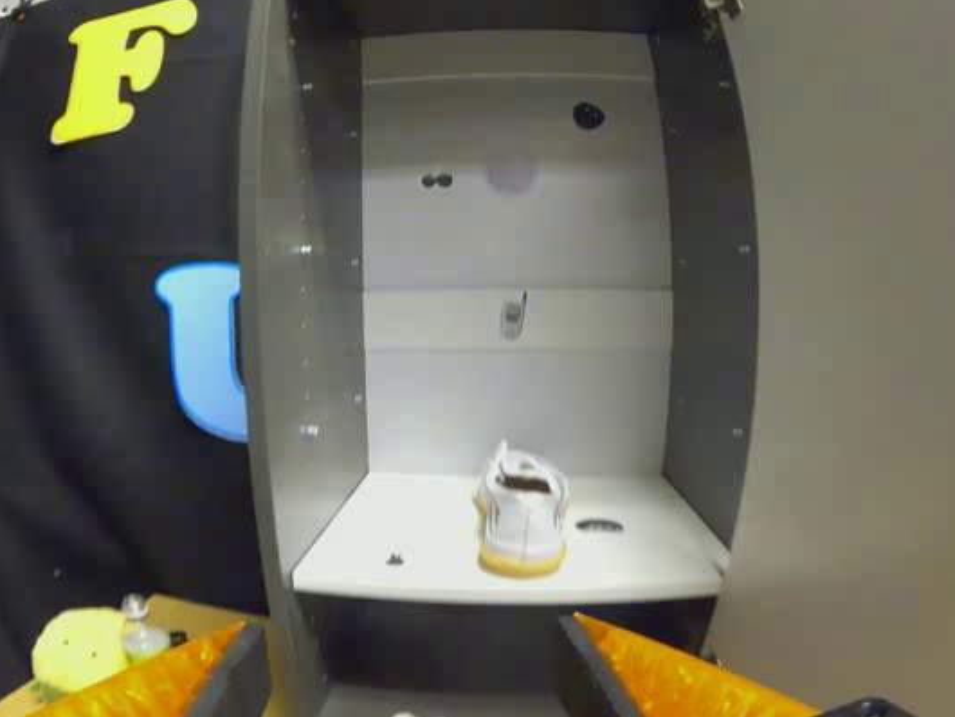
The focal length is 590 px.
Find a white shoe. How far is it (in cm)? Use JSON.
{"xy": [523, 489], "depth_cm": 43.7}
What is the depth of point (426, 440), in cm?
68.3
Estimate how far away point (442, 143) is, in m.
0.623
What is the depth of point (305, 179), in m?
0.453
